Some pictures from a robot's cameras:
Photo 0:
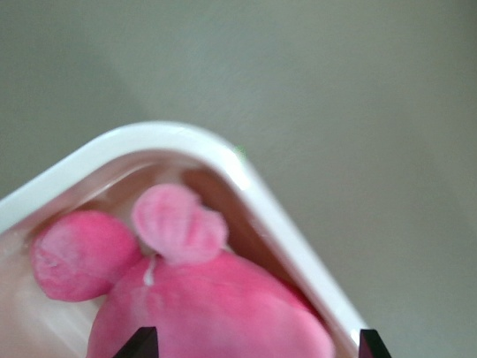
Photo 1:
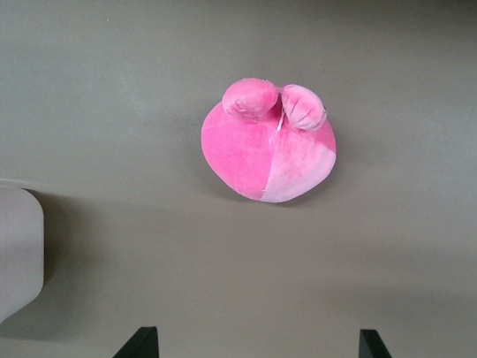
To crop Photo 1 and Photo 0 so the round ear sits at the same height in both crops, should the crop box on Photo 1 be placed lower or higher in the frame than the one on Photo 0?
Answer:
Higher.
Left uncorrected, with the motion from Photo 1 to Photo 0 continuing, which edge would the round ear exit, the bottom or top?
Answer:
Bottom.
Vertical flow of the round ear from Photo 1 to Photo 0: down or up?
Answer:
Down.
